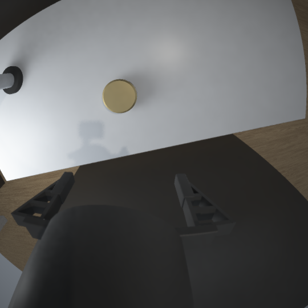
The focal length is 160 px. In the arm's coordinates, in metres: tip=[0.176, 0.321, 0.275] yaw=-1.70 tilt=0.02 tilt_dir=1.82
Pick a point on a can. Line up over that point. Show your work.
Can: pixel (120, 96)
Where the gripper would land: (135, 107)
Offset right in the picture ≈ -0.037 m
Offset up in the picture ≈ 0.036 m
Picture right, in the arm's axes = (cos(yaw), sin(yaw)) = (cos(-1.70), sin(-1.70)) = (-0.129, -0.992)
Picture up, in the arm's axes = (-sin(yaw), cos(yaw)) = (0.992, -0.129)
Move = offset right * picture right + offset up * picture up = -0.037 * (-0.129, -0.992) + 0.036 * (0.992, -0.129) = (0.040, 0.032) m
Target = tip + move = (0.176, 0.321) + (0.040, 0.032) = (0.216, 0.353) m
Length of the move = sqrt(0.040^2 + 0.032^2) = 0.051 m
Lined up already (within 0.02 m)? 0.051 >= 0.02, so no
